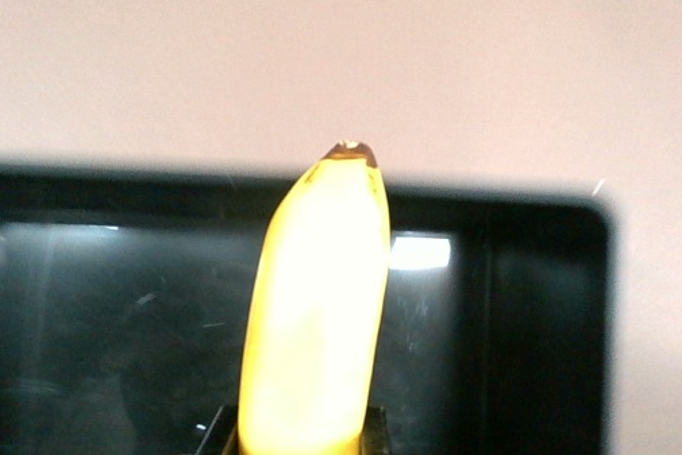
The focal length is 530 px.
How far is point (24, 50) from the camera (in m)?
0.265
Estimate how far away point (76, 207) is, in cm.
26.0
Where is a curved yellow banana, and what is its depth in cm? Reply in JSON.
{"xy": [324, 258], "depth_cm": 13.0}
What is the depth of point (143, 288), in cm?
26.6
